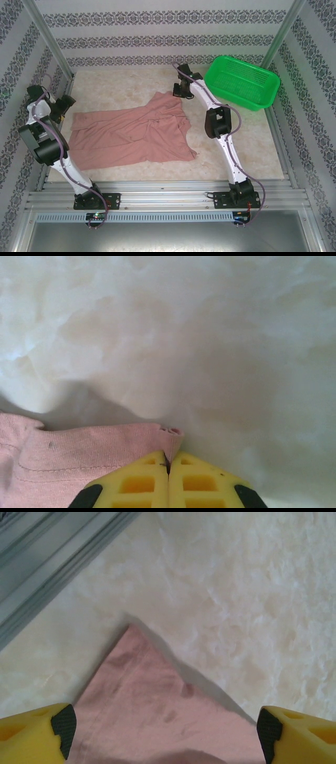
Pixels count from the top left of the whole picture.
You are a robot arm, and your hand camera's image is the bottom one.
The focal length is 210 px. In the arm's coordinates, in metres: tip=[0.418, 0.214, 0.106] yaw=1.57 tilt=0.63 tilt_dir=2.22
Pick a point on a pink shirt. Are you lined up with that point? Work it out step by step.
Pink shirt: at (157, 716)
Where the gripper would land if lowered vertically: (111, 672)
Error right in the image ≈ 0.044 m
Error up in the image ≈ -0.049 m
Image right, in the arm's axes = (cos(yaw), sin(yaw)) = (cos(1.57), sin(1.57)) = (0.001, 1.000)
Image up, in the arm's axes = (-sin(yaw), cos(yaw)) = (-1.000, 0.001)
Move = error right × image right + error up × image up = 0.044 × (0.001, 1.000) + (-0.049) × (-1.000, 0.001) = (0.049, 0.044) m
New position = tip + move = (0.418, 0.214) + (0.049, 0.044) = (0.467, 0.258) m
Distance to move = √(0.049² + 0.044²) = 0.066 m
Lined up (within 0.02 m)? 0.066 ≥ 0.02, so no
